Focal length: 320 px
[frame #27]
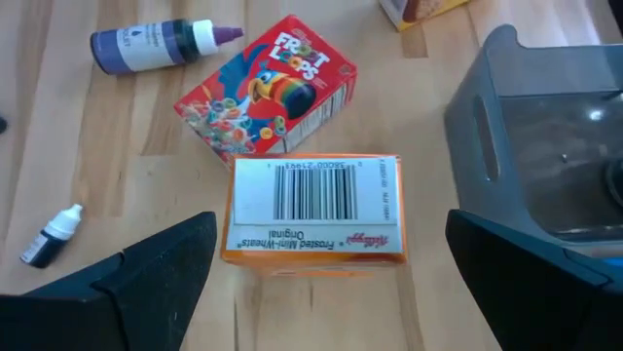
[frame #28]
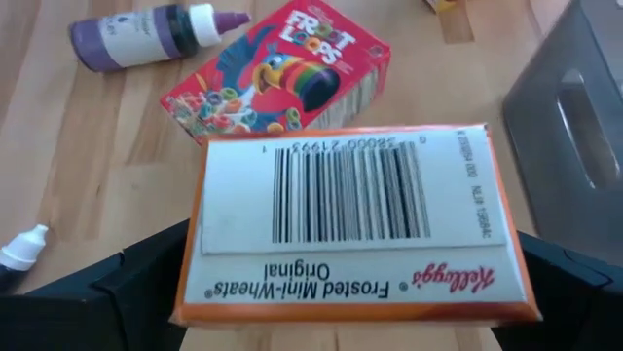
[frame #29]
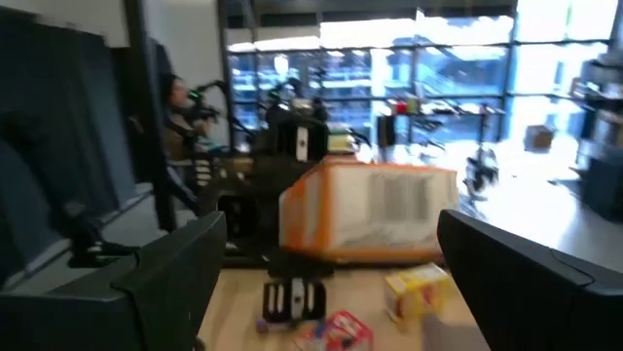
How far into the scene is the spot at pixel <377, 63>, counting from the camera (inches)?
152.3 in

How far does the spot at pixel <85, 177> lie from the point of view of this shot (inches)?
114.6 in

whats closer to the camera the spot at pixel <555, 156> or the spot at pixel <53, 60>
the spot at pixel <53, 60>

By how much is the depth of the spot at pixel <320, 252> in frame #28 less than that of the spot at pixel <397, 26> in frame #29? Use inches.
144.8 in

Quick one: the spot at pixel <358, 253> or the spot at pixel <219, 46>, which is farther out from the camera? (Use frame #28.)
the spot at pixel <219, 46>

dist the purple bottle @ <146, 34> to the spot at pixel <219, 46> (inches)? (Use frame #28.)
2.0 in

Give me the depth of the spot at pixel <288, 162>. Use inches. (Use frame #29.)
11.0 in

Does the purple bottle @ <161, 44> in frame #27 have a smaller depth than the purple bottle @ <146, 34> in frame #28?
no

